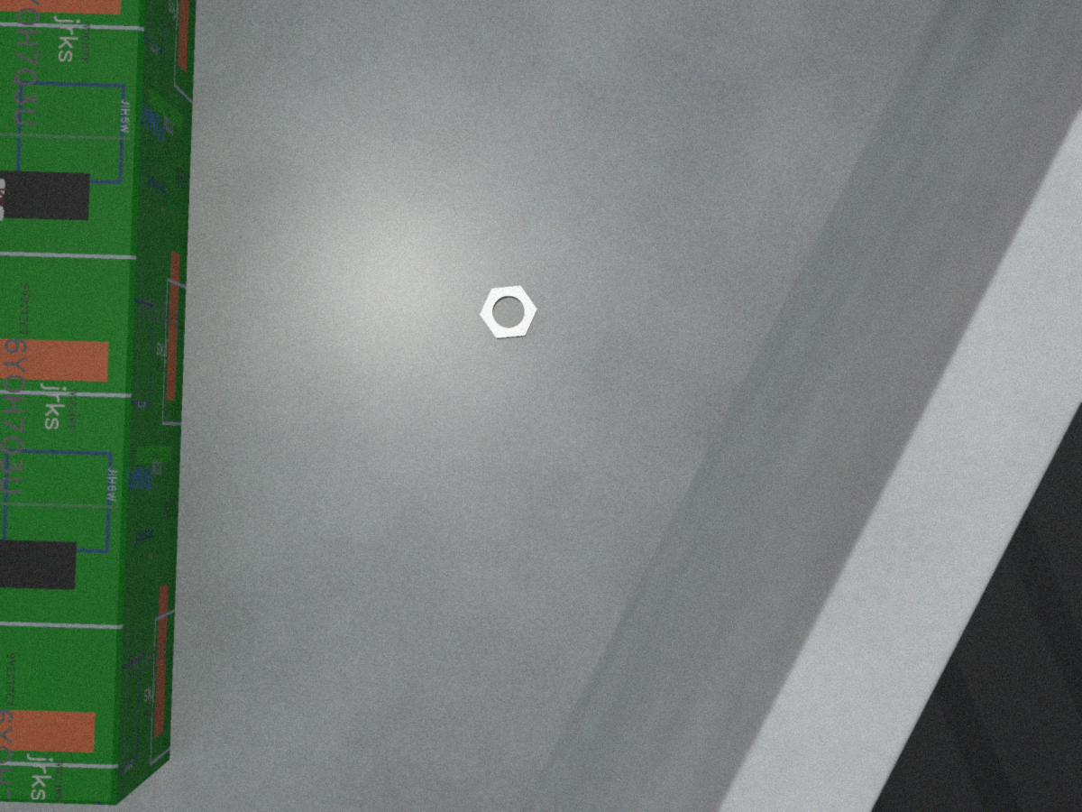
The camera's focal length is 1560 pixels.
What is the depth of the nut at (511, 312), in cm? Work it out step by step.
Actual size ≈ 1.1 cm
Opposite edges: (481, 315), (535, 310)
Apparent size = sqrt((535 - 481)^2 + (315 - 310)^2) = 54 px
Distance = focal length * actual size / apparent size = 1560 * 1.1 / 54 = 31.8 cm
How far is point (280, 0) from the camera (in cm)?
31.2
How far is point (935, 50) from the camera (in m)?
0.277
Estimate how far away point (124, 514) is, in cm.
27.1
